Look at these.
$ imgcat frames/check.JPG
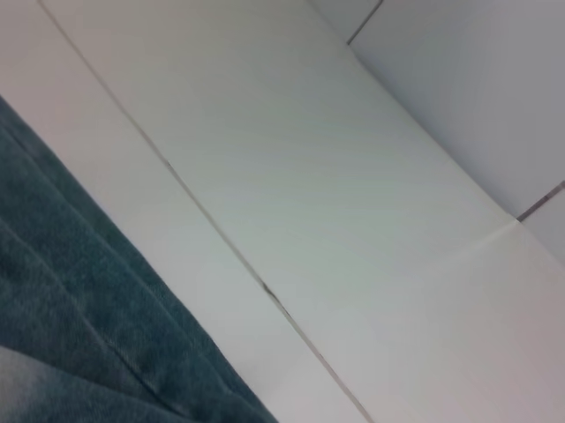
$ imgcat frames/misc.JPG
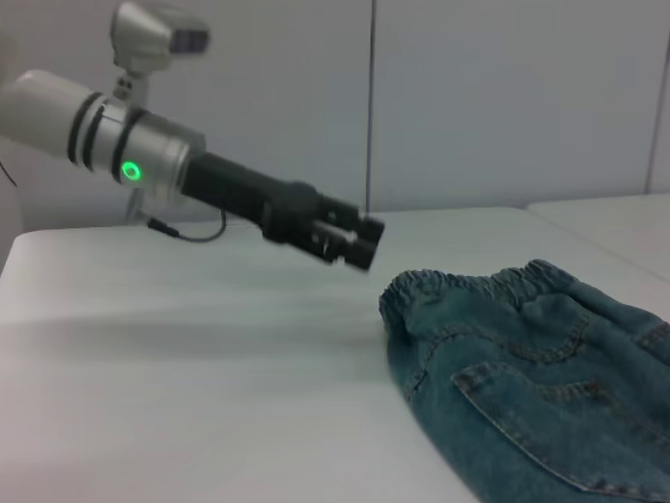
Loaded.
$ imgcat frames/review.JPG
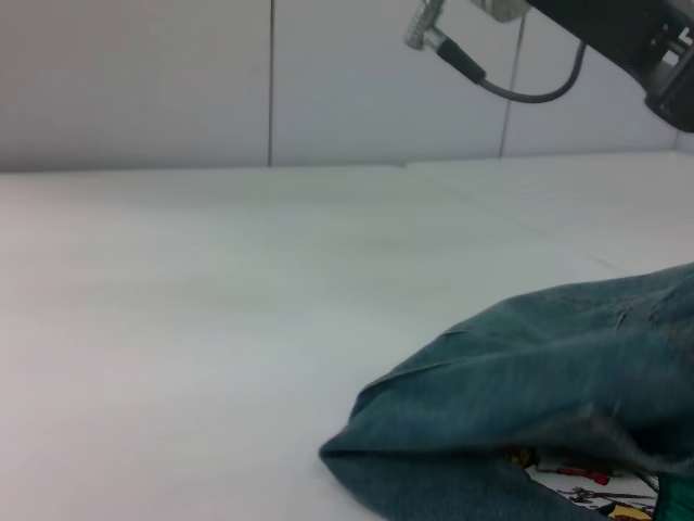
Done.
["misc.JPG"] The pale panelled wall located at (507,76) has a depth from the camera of 855 millimetres.
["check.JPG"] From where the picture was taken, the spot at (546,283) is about 680 millimetres away.
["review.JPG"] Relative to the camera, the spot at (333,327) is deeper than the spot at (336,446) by 140 millimetres.
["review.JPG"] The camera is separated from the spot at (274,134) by 874 millimetres.
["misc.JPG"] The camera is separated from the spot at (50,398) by 467 millimetres.
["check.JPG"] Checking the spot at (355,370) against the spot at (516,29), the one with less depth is the spot at (355,370).
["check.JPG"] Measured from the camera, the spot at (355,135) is 640 millimetres away.
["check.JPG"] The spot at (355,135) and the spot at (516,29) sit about 285 millimetres from each other.
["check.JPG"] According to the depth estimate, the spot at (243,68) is 572 millimetres from the camera.
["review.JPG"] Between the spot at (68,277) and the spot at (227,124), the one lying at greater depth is the spot at (227,124).
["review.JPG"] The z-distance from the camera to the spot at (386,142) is 950 millimetres.
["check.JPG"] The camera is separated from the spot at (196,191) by 366 millimetres.
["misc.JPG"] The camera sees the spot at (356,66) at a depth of 805 millimetres.
